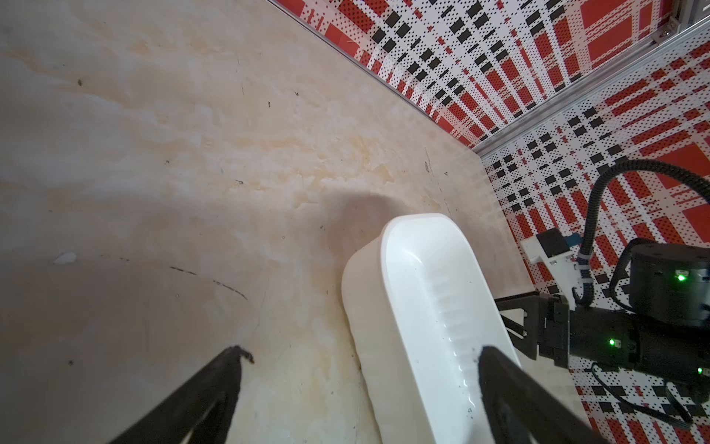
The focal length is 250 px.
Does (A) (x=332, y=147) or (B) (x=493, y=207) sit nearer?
(A) (x=332, y=147)

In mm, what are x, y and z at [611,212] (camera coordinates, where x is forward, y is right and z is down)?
(576, 593, -16)

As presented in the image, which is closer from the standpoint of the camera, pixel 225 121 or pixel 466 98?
pixel 225 121

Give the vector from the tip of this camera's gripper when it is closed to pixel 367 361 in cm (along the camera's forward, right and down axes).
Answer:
(9.3, 0.9, 4.9)

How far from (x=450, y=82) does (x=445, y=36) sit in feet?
0.352

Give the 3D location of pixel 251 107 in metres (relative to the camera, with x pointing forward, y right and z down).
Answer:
(0.240, -0.101, -0.101)

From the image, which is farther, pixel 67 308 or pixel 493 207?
pixel 493 207

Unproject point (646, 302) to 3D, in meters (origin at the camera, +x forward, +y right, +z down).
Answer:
(0.238, 0.279, 0.074)

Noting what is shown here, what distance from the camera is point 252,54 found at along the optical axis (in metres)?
0.273

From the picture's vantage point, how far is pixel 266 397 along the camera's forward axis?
152 millimetres

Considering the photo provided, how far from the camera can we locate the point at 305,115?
0.951 feet

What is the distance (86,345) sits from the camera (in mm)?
114

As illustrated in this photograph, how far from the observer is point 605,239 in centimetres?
57.7

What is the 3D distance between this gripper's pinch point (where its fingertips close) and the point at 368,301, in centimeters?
8.6

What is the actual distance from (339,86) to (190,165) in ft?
0.865

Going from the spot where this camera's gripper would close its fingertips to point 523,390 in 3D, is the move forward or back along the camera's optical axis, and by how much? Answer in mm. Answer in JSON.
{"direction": "back", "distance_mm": 25}

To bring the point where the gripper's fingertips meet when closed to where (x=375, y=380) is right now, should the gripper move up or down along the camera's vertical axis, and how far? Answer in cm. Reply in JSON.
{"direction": "down", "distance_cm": 5.8}

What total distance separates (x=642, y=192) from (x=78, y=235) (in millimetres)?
880

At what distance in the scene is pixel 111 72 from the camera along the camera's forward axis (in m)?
0.169

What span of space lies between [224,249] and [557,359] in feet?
1.110

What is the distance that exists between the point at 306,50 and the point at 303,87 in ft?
0.284

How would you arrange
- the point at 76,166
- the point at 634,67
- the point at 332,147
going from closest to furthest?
the point at 76,166 < the point at 332,147 < the point at 634,67

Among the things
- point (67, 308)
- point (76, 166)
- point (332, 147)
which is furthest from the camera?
point (332, 147)

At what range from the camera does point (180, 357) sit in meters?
0.133

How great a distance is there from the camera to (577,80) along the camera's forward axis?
2.028 ft

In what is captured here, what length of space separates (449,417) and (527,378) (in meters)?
0.218

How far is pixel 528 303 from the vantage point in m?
0.281
